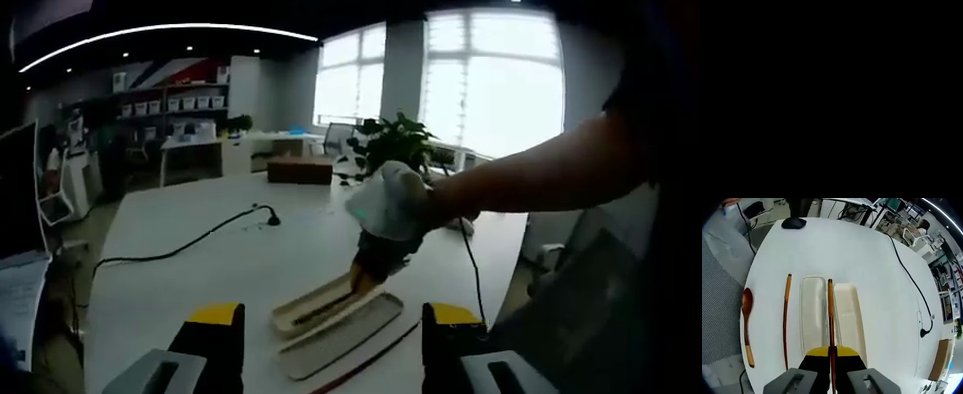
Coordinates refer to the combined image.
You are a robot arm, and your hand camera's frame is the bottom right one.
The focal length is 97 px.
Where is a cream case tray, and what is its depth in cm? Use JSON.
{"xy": [851, 317], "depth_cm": 20.1}
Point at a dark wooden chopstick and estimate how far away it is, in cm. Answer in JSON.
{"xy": [830, 310], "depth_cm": 13.2}
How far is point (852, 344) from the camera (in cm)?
18.2
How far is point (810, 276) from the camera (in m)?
0.217
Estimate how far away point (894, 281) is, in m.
0.274
